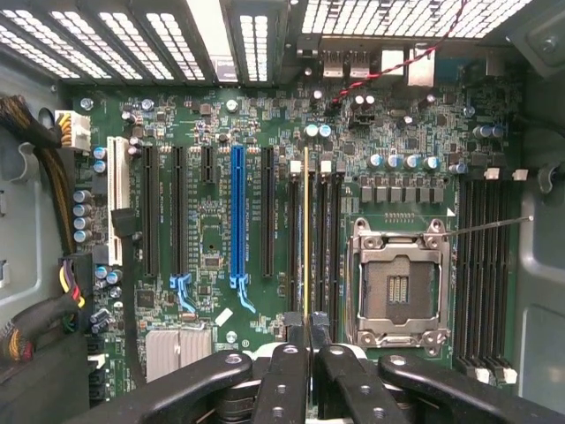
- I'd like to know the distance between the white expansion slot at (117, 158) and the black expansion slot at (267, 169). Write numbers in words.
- one hundred millimetres
